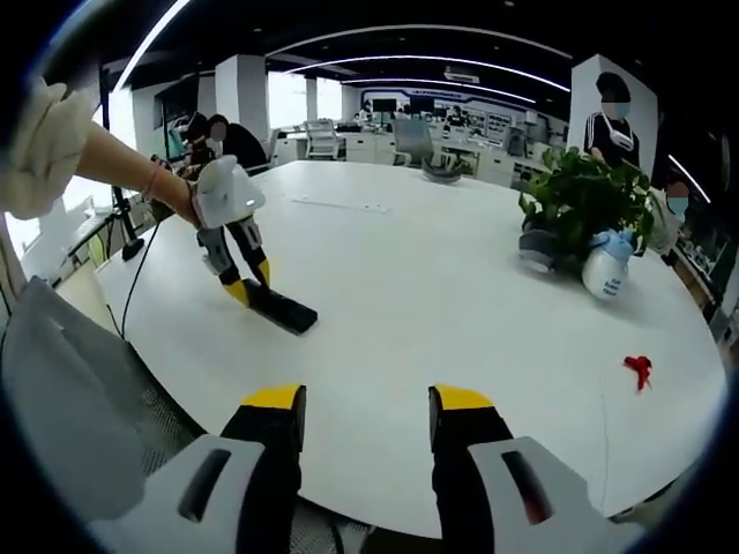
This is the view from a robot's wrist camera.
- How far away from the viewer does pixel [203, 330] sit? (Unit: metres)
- 0.289 m
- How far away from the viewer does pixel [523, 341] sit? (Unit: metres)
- 0.284 m
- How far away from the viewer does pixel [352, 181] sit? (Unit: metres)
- 0.843 m
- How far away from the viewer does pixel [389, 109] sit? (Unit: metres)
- 4.381 m
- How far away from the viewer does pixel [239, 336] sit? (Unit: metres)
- 0.288 m
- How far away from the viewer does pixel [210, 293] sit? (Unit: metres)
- 0.351 m
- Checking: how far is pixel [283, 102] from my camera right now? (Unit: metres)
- 4.083 m
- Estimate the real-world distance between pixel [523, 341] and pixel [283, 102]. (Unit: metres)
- 5.837 m
